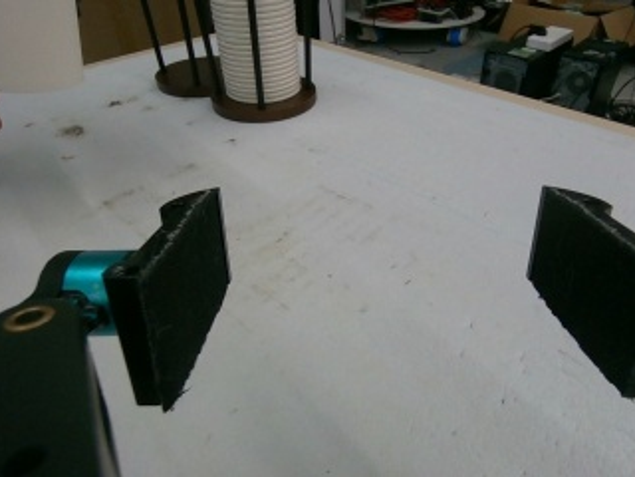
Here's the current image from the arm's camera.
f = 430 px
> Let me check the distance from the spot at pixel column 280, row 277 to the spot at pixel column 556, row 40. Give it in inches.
Approx. 63.8 in
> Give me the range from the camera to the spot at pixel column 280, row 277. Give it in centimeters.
Approx. 25.2 cm
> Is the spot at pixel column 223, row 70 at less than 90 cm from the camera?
Yes
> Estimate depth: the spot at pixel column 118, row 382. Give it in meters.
Approx. 0.204 m
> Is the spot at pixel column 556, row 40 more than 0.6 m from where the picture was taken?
Yes
